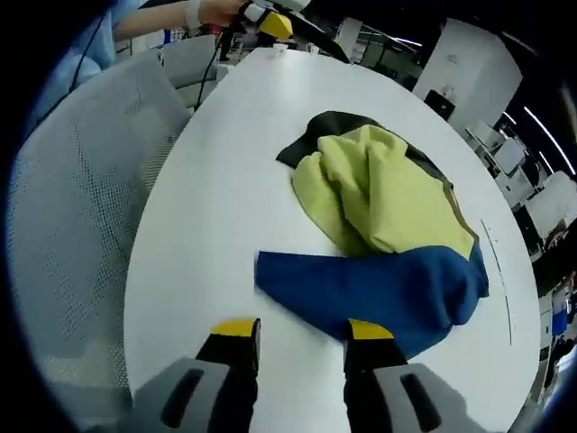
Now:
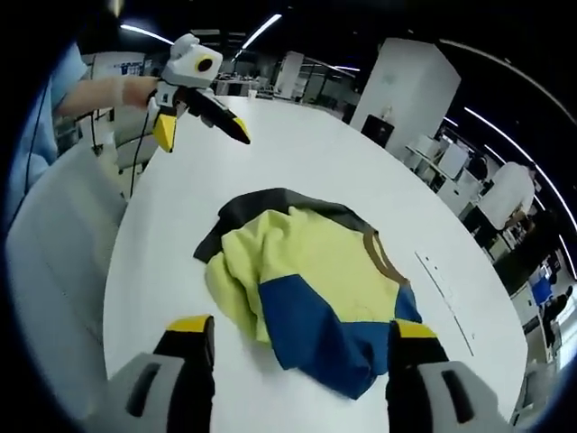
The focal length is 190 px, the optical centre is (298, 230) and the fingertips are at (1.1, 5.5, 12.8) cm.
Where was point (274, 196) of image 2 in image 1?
[367, 121]
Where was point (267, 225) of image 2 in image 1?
[368, 138]
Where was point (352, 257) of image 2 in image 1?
[434, 201]
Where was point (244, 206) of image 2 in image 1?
[338, 121]
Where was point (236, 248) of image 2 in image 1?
[335, 150]
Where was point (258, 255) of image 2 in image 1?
[361, 162]
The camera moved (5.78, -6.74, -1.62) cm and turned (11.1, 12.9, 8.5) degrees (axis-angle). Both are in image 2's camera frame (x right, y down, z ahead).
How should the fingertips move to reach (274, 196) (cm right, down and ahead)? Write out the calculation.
Same point in image 1: (367, 121)
Lens distortion: too large to triangulate
Depth ≈ 29.3 cm
Right of the camera = (x − centre x) × depth / focal length = (274 − 298) × 29.3 / 190 = -3.7 cm
Down from the camera = (y − centre y) × depth / focal length = (196 − 230) × 29.3 / 190 = -5.2 cm
From the fingertips = (right, down, depth) − fingertips = (-3.7, -5.2, 29.3) − (1.1, 5.5, 12.8) = (-4.8, -10.7, 16.5) cm
Between the fingers? no
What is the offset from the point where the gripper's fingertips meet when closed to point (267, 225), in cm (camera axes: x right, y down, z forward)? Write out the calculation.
Same point in image 1: (368, 138)
Lens distortion: too large to triangulate
Depth ≈ 23.2 cm
Right of the camera = (x − centre x) × depth / focal length = (267 − 298) × 23.2 / 190 = -3.8 cm
Down from the camera = (y − centre y) × depth / focal length = (225 − 230) × 23.2 / 190 = -0.6 cm
From the fingertips = (right, down, depth) − fingertips = (-3.8, -0.6, 23.2) − (1.1, 5.5, 12.8) = (-4.9, -6.1, 10.4) cm
Between the fingers? no
